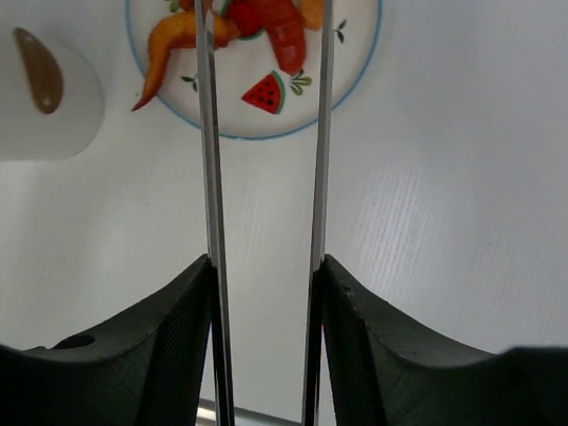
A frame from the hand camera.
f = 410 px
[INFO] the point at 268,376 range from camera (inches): 15
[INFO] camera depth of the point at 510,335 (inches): 15
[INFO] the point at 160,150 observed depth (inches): 14
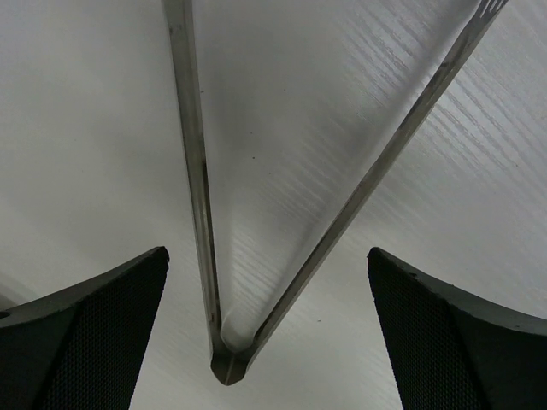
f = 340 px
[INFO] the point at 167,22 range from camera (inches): 6
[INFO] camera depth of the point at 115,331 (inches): 4
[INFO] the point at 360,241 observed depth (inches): 7
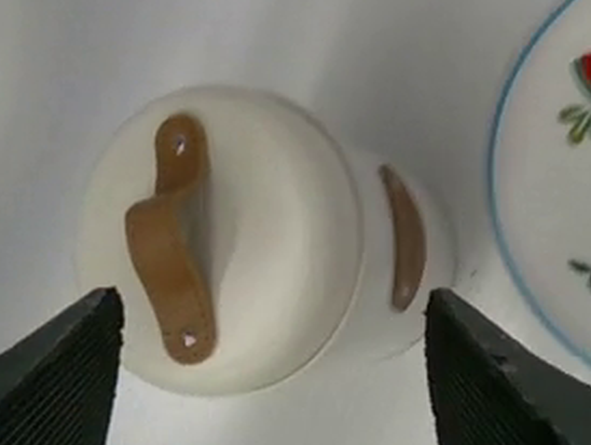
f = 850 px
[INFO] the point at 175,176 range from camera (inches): 11
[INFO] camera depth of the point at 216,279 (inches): 11
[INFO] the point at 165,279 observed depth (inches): 10
